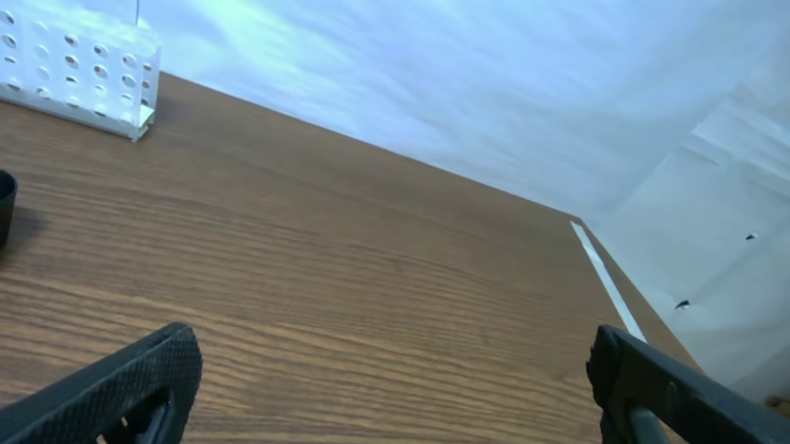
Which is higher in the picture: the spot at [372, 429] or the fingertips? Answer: the fingertips
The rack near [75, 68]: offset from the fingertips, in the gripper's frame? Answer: left by 0.290 meters / up by 0.028 meters / forward by 0.305 meters
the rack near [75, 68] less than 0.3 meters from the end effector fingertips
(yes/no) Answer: no
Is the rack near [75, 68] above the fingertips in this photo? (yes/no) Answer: yes
